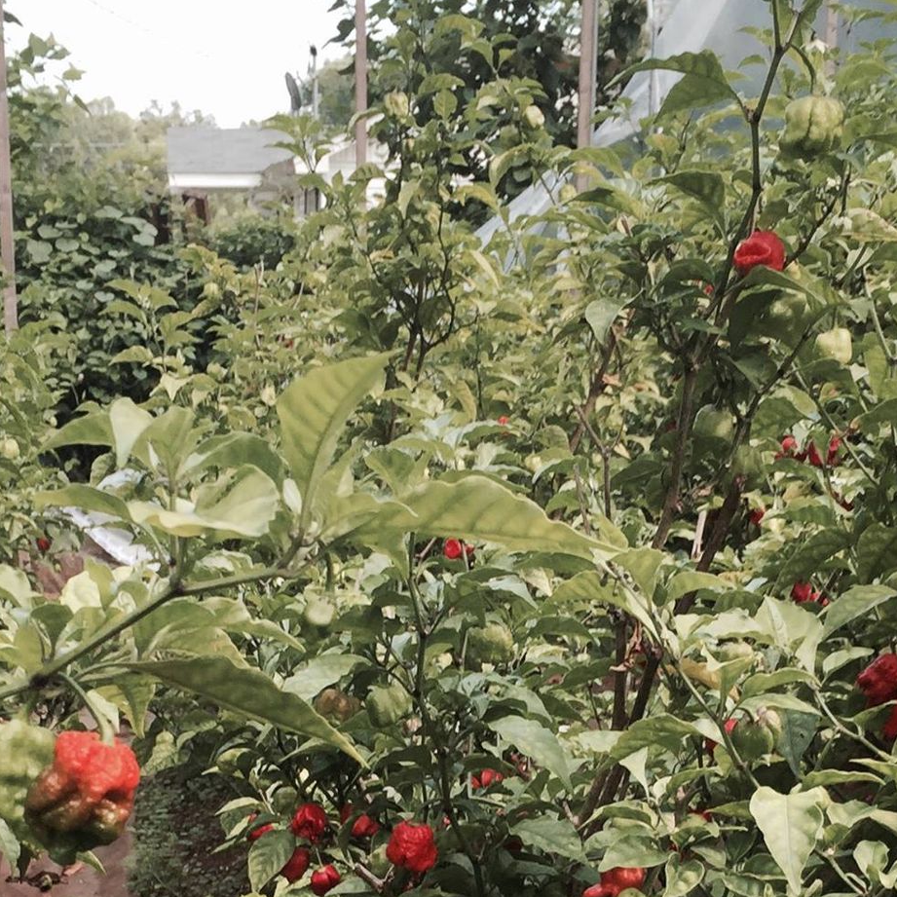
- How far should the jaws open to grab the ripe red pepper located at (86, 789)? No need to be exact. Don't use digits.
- forty millimetres
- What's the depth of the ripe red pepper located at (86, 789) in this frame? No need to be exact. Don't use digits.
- six hundred ninety-nine millimetres
